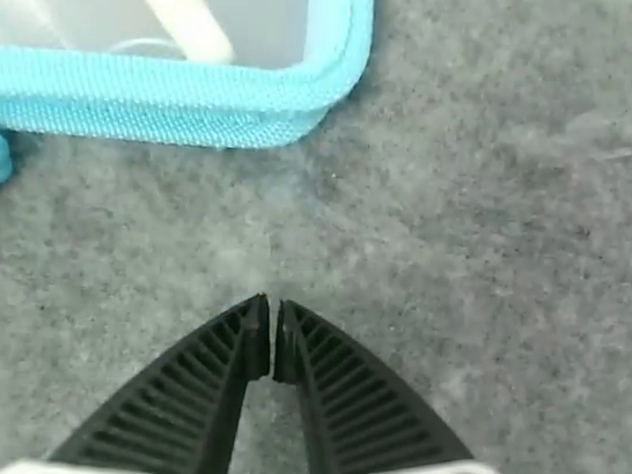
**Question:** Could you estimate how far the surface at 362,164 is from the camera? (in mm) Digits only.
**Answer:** 142

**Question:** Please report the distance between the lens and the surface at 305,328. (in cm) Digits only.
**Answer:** 11.8

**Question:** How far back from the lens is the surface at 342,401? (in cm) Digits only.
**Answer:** 9.4

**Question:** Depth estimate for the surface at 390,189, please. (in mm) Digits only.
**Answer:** 142

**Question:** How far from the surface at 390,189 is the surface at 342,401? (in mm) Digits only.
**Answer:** 66

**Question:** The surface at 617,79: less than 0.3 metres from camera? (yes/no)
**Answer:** Yes.

